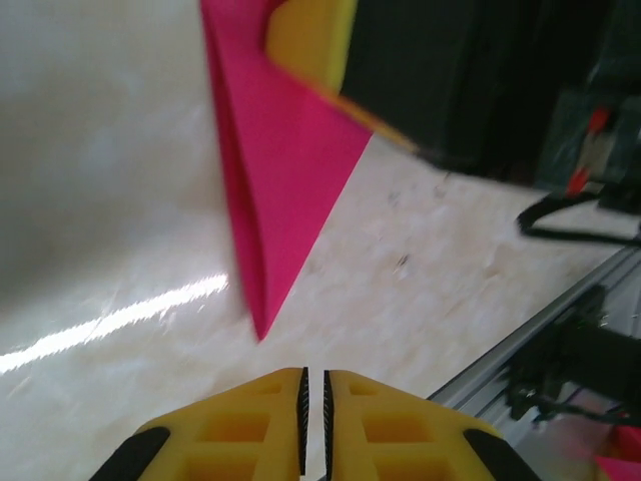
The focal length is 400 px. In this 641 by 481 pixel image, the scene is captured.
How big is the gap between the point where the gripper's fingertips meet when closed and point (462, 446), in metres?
0.041

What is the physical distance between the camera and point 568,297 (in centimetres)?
39.3

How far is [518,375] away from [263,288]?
11.25 inches

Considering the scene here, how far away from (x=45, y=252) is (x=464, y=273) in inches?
8.95

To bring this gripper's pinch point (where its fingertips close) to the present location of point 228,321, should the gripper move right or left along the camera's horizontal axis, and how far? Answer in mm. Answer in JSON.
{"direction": "left", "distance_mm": 34}

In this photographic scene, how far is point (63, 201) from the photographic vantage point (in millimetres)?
111

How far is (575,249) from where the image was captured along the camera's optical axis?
0.375 m

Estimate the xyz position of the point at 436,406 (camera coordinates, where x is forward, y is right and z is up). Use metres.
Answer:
(0.072, 0.022, -0.030)

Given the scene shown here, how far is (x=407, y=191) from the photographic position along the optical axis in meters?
0.202

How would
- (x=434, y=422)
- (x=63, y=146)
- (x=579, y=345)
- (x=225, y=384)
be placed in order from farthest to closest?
(x=579, y=345) > (x=225, y=384) > (x=63, y=146) > (x=434, y=422)

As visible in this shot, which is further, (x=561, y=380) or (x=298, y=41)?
(x=561, y=380)

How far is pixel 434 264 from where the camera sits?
232mm

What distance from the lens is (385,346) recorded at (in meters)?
0.221

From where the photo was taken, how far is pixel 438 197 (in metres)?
0.220

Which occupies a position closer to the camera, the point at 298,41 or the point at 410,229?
the point at 298,41

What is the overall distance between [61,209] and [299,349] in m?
0.112

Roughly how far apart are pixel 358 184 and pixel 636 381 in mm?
327

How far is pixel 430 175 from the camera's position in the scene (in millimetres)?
211

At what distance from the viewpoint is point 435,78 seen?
0.107 m

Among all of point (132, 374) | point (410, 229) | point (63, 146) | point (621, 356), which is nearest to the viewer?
point (63, 146)

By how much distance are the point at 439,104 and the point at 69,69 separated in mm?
101

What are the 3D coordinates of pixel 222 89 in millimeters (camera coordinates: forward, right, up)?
(131, -30, 52)

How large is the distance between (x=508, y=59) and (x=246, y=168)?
89 mm

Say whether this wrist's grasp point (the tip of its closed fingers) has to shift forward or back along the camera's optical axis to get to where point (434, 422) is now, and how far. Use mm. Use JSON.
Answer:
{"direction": "back", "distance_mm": 27}

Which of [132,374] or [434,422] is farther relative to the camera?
[132,374]

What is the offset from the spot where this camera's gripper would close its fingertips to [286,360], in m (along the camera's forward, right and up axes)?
(0.084, -0.013, -0.018)

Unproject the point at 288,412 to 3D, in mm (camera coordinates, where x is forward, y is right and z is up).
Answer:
(69, -4, -30)
